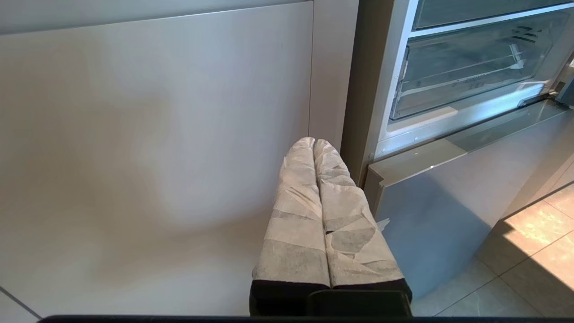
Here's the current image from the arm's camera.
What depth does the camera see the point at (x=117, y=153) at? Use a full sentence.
From the look of it, the point at (x=117, y=153) is 333 millimetres from the camera.
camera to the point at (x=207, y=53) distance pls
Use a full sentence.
The camera is separated from the point at (x=207, y=53) by 315 millimetres.
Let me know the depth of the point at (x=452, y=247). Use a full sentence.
The depth at the point at (x=452, y=247) is 898 millimetres.
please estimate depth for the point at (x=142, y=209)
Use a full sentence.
The point at (x=142, y=209) is at a depth of 396 millimetres.
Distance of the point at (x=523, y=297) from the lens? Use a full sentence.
In camera coordinates, the point at (x=523, y=297) has a depth of 1145 millimetres.
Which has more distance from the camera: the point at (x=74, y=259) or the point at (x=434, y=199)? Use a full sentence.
Looking at the point at (x=434, y=199) and the point at (x=74, y=259), the one further back is the point at (x=434, y=199).
